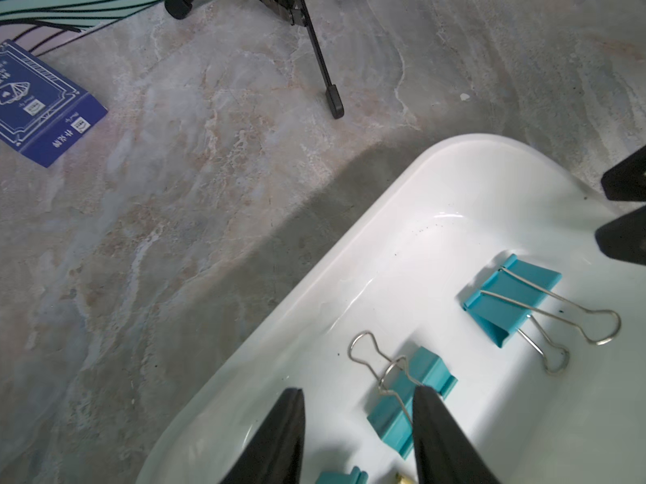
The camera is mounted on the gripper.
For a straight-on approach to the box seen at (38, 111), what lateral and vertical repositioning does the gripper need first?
230 mm left and 82 mm up should do it.
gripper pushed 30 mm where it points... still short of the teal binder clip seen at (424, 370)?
yep
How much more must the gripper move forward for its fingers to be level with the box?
154 mm forward.
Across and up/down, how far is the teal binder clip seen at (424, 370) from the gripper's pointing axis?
Aligning the claw with the teal binder clip seen at (424, 370) in the end effector's frame takes 38 mm right and 43 mm down.
